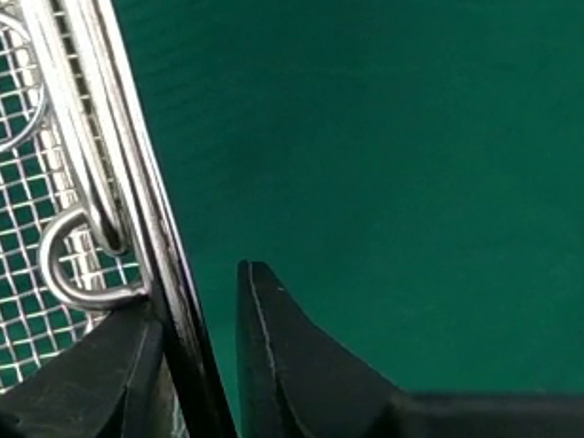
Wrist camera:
Query: How far away from the viewer does the spot at (522, 38) sit?
1. 30.8cm
2. 10.8cm
3. 15.4cm
4. 21.8cm
Result: 4
Query: distance from camera to the spot at (442, 332)?
1. 94.1cm
2. 24.0cm
3. 37.9cm
4. 59.7cm
Result: 2
Query: i need the depth for the spot at (42, 16)
1. 9.5cm
2. 5.2cm
Result: 1
Query: What's the camera depth reading for the spot at (554, 95)?
1. 22.6cm
2. 48.4cm
Result: 1
Query: Compute the depth of the spot at (338, 69) in camera coordinates.
1. 20.5cm
2. 70.7cm
3. 38.0cm
Result: 1
